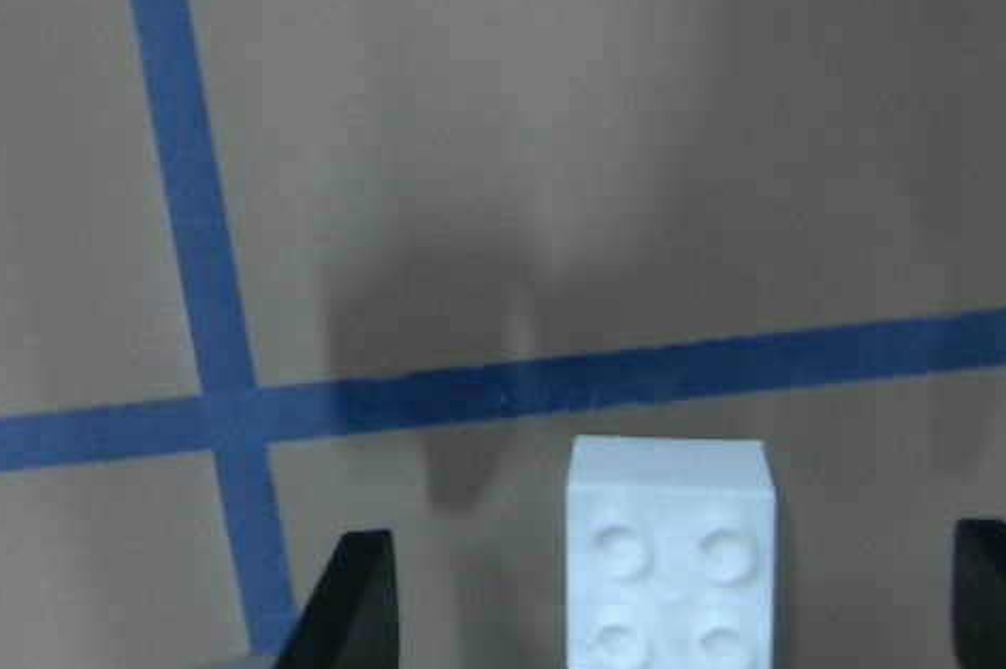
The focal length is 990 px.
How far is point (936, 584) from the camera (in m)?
0.172
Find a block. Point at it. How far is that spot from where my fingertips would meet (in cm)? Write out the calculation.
Where the fingertips would meet: at (668, 554), depth ≈ 16.0 cm
Block: at (672, 591), depth ≈ 15.2 cm
Ahead = object depth - fingertip depth = 15.2 - 16.0 = -0.8 cm
Right of the fingertips ≈ 0.0 cm
Down from the fingertips ≈ 0.3 cm
Distance = √(ahead² + right² + down²) = √((-0.8)² + 0.0² + 0.3²) = 0.9 cm
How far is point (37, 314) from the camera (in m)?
0.173
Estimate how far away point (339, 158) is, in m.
0.166
